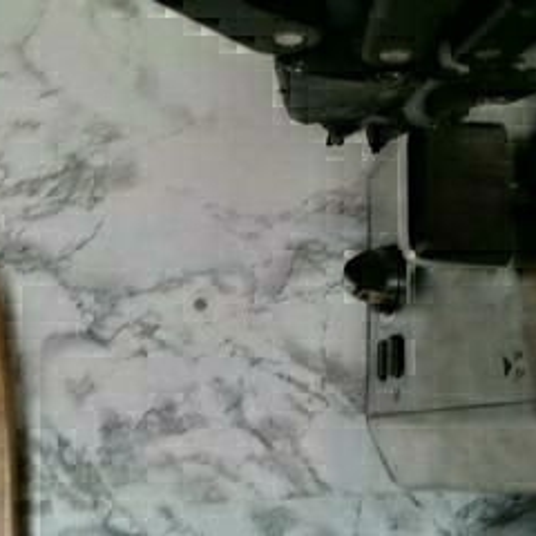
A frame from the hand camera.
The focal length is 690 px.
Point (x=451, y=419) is 0.11 metres above the counter.
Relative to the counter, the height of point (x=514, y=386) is 0.14 metres.
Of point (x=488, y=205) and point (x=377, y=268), point (x=488, y=205) is higher.
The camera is 0.32 metres above the counter.
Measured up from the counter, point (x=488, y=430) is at 0.12 metres.
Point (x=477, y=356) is 0.13 metres above the counter.
